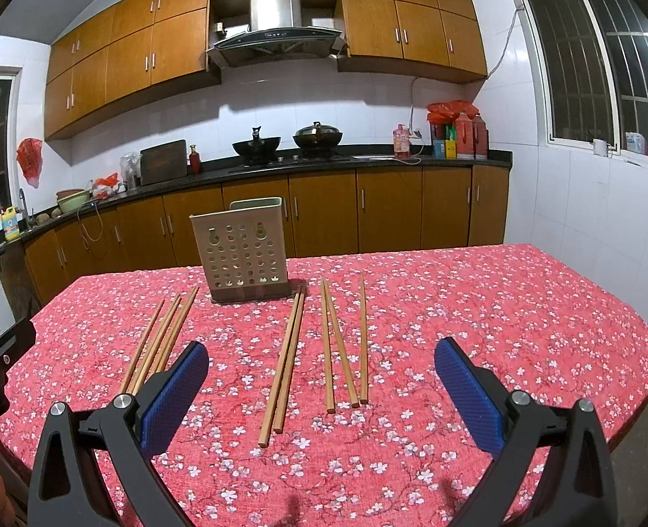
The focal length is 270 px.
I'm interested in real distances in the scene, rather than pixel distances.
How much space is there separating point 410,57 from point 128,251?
2.301 metres

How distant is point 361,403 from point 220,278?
28.0 cm

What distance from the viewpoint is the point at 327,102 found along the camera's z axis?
180.0cm

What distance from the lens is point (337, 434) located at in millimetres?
198

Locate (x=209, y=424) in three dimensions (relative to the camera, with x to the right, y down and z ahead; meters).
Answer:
(-0.106, 0.148, 0.204)

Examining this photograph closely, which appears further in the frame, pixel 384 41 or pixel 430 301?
pixel 384 41

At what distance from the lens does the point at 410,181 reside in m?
1.529

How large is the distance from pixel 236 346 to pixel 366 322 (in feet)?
0.549

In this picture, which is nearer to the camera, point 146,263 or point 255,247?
point 255,247

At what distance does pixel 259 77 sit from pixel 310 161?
885mm

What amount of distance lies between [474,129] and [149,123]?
2530 mm

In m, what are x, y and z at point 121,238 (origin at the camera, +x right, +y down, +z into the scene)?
(-1.329, -0.165, 1.421)

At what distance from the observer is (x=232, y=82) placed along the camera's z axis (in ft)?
5.409

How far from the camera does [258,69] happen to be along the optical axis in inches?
64.41

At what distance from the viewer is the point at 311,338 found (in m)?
0.325

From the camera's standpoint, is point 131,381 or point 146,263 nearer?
point 131,381

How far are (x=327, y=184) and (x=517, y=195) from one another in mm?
1359

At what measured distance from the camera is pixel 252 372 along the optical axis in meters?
0.271

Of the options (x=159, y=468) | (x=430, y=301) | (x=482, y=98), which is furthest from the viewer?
(x=482, y=98)

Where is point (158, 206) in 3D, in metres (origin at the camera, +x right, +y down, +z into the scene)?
(-0.994, -0.340, 1.396)

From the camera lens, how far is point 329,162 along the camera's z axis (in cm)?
146.6

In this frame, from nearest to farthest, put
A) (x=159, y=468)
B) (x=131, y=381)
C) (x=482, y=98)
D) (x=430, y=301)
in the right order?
(x=159, y=468), (x=131, y=381), (x=430, y=301), (x=482, y=98)

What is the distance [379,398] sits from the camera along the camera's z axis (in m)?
0.231
